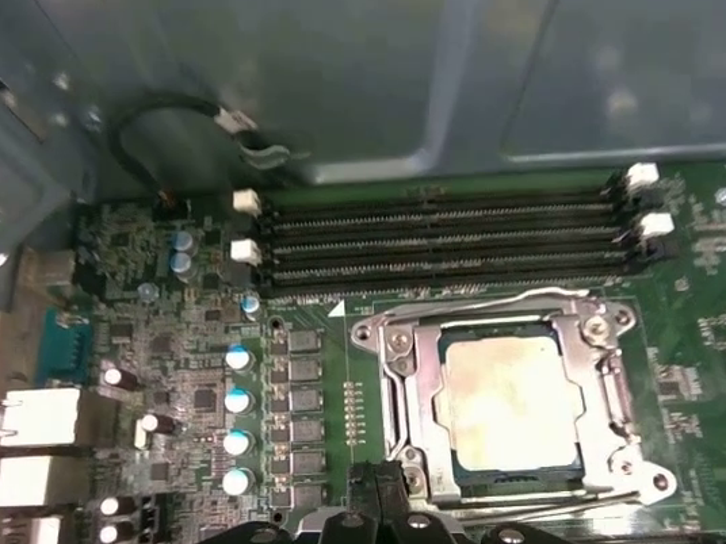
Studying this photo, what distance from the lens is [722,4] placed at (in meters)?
0.15

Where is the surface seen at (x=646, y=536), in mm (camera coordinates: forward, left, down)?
(171, -90, 84)

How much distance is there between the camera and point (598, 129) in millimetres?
198

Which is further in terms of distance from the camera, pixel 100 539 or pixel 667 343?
pixel 667 343

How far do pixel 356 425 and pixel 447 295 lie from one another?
0.06 m

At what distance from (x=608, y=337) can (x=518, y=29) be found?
10.8cm

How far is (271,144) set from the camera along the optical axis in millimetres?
195

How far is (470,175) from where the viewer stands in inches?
8.65

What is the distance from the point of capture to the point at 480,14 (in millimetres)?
145

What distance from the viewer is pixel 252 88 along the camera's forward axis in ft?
0.55

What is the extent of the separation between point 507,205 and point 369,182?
0.06 metres

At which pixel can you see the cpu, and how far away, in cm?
(509, 398), 18.1 cm

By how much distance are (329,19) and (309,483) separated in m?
0.14

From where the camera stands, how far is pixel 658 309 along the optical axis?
0.20m

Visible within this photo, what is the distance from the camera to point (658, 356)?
0.19 meters

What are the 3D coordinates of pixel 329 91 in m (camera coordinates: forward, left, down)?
(0.171, 0.011, -0.058)

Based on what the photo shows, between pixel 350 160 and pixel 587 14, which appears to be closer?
pixel 587 14

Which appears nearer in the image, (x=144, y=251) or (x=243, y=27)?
(x=243, y=27)
